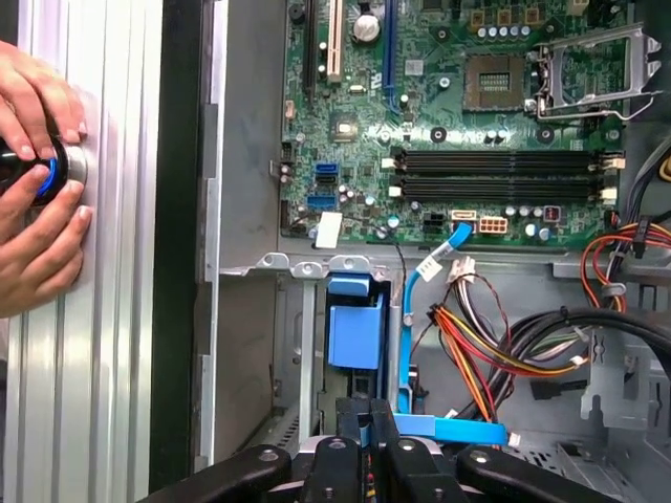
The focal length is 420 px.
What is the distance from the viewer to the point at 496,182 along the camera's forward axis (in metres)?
0.302

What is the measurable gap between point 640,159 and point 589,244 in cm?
8.2

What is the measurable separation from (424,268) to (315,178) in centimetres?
11.5

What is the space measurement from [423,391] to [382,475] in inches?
8.88

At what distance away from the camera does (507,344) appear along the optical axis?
27.5 centimetres

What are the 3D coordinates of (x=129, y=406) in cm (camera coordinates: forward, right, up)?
(38.3, -19.2, -13.9)

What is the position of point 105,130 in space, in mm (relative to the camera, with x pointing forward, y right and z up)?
(385, -216, 119)

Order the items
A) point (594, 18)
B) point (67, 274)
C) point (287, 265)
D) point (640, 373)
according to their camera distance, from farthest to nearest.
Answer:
point (67, 274)
point (594, 18)
point (640, 373)
point (287, 265)

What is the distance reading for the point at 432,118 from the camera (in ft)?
1.039

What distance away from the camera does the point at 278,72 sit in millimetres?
328

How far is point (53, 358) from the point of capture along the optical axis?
0.394 meters

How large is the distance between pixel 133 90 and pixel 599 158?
390mm

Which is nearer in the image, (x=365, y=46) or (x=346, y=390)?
(x=346, y=390)

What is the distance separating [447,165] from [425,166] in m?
0.016

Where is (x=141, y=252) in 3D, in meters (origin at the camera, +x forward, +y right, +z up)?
(0.380, -0.179, 0.005)

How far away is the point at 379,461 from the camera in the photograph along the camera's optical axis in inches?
4.66

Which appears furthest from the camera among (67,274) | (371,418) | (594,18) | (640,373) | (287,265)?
(67,274)

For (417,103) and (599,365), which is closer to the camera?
(599,365)

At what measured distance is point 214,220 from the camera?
0.597ft

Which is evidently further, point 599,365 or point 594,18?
point 594,18

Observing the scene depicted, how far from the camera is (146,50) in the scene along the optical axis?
1.235ft

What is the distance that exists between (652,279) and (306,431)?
0.222 meters

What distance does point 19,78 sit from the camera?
0.328 metres
